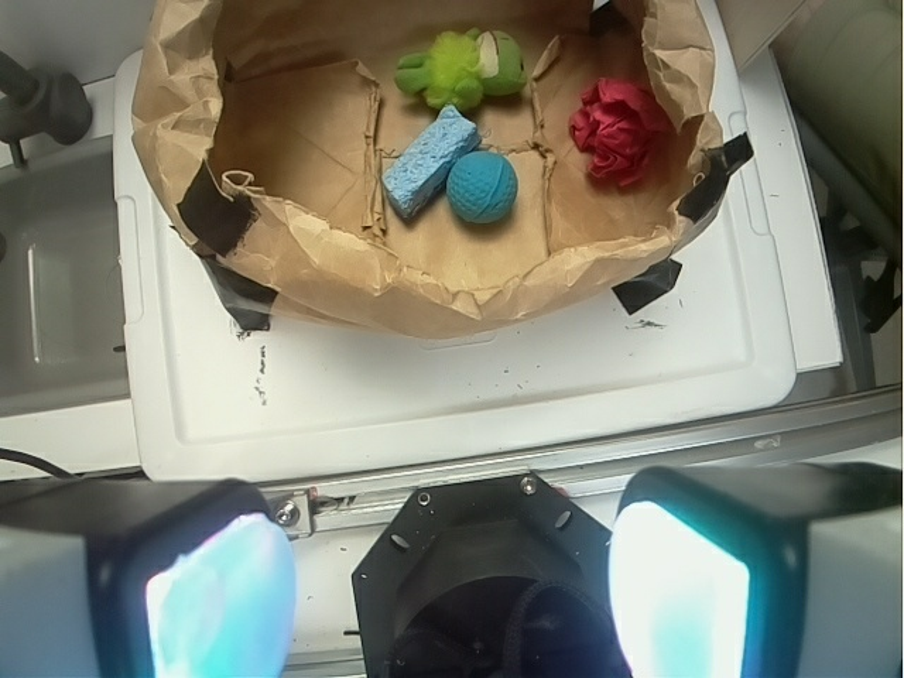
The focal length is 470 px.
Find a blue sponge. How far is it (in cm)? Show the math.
Location: (418, 173)
Opposite edges: (391, 204), (467, 120)
Span in the image = √((467 − 391)² + (204 − 120)²) = 113 px
Real span ≈ 6.4 cm
Distance from the camera = focal length × real span / span in the image = 470 × 6.4 / 113 = 26.6 cm
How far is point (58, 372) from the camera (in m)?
0.28
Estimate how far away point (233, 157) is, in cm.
28.1
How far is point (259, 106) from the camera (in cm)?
28.1
